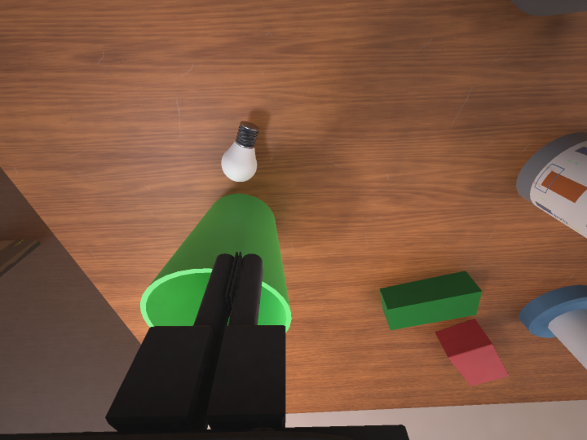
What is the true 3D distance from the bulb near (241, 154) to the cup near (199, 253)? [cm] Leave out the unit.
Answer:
7.4
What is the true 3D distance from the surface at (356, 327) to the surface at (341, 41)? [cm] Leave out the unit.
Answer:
33.2
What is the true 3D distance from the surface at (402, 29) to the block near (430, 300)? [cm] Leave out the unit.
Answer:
24.8
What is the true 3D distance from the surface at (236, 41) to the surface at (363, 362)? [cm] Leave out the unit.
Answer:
45.8
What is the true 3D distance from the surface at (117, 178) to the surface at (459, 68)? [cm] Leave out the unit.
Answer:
26.5
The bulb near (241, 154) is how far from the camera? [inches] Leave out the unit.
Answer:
6.6
